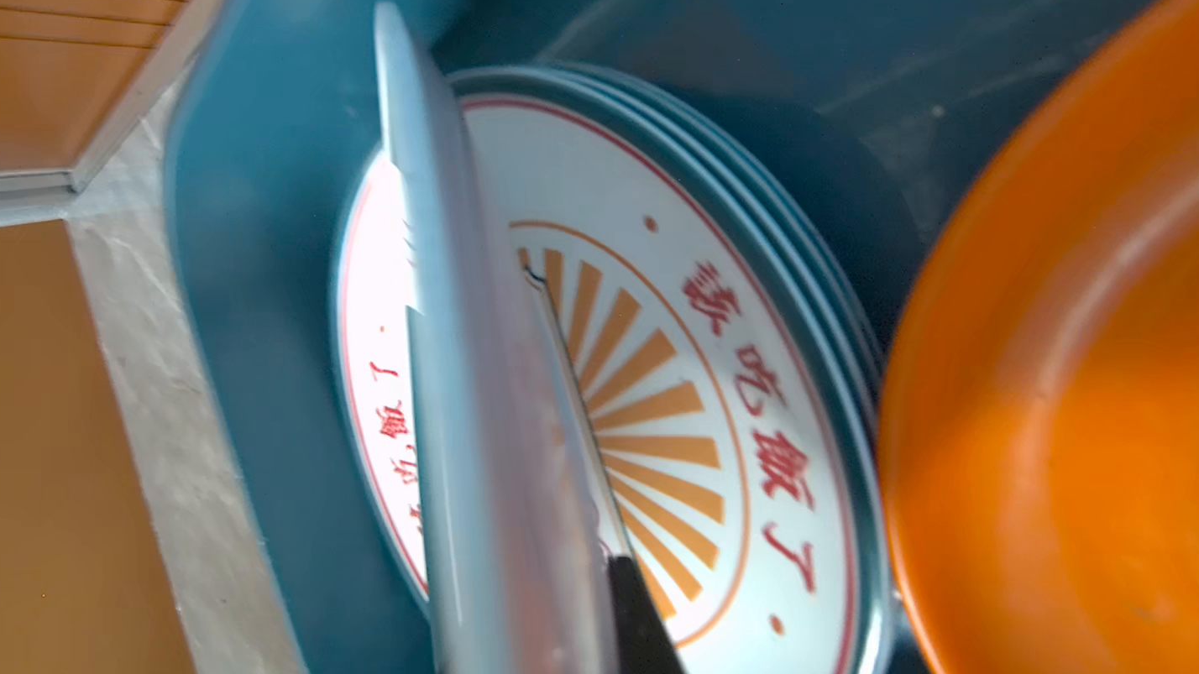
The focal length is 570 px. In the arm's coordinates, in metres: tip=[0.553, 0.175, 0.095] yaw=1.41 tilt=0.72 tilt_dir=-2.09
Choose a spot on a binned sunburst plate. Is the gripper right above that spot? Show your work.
Binned sunburst plate: at (726, 416)
Going straight down, the gripper lands at: (683, 457)
Offset right in the image ≈ 0.011 m
Offset up in the image ≈ 0.014 m
Image right, in the arm's axes = (cos(yaw), sin(yaw)) = (cos(1.41), sin(1.41)) = (0.160, 0.987)
Image up, in the arm's axes = (-sin(yaw), cos(yaw)) = (-0.987, 0.160)
Move = offset right * image right + offset up * image up = 0.011 * (0.160, 0.987) + 0.014 * (-0.987, 0.160) = (-0.012, 0.013) m
New position = tip + move = (0.553, 0.175) + (-0.012, 0.013) = (0.541, 0.188) m
Length of the move = sqrt((-0.012)^2 + 0.013^2) = 0.018 m
Lined up (within 0.02 m)? 0.018 < 0.02, so yes
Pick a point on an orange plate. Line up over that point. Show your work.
Orange plate: at (1135, 406)
Going straight down, the gripper lands at: (683, 457)
Offset right in the image ≈ 0.070 m
Offset up in the image ≈ 0.032 m
Image right, in the arm's axes = (cos(yaw), sin(yaw)) = (cos(1.41), sin(1.41)) = (0.160, 0.987)
Image up, in the arm's axes = (-sin(yaw), cos(yaw)) = (-0.987, 0.160)
Move = offset right * image right + offset up * image up = 0.070 * (0.160, 0.987) + 0.032 * (-0.987, 0.160) = (-0.020, 0.074) m
New position = tip + move = (0.553, 0.175) + (-0.020, 0.074) = (0.533, 0.249) m
Length of the move = sqrt((-0.020)^2 + 0.074^2) = 0.077 m
Lined up to begin with (within 0.02 m)? 0.077 >= 0.02, so no
